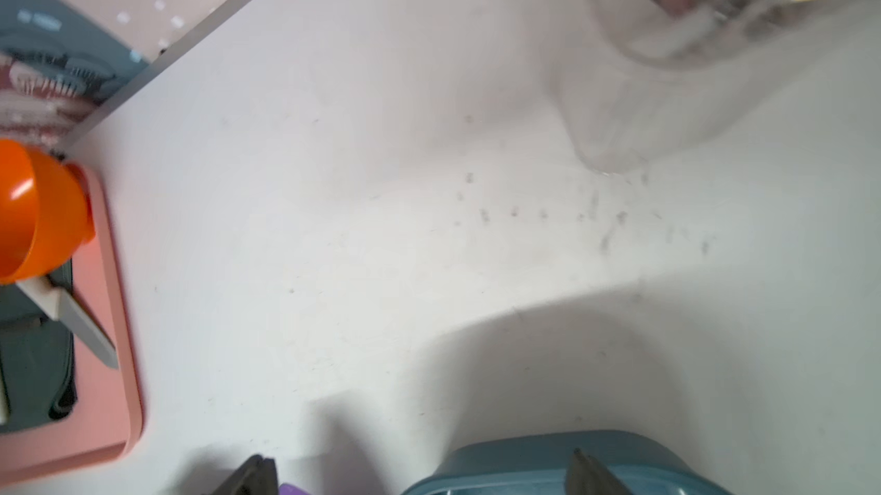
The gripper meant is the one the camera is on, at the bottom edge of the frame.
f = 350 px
Would moving the gripper 0.089 meters in its pointing direction leave it still before the knife located at (57,303)? (Y/N)
Y
Does the knife located at (57,303) appear on the right-hand side relative to the gripper? (Y/N)
N
